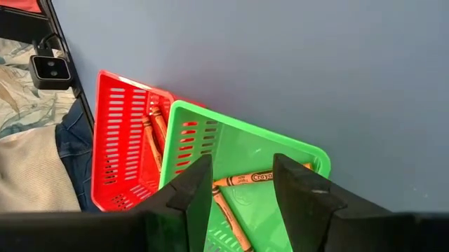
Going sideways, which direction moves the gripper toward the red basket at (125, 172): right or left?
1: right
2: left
2: left
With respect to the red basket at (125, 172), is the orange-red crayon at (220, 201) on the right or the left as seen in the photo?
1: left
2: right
2: right
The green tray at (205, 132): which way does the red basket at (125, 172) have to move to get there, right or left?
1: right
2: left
1: right
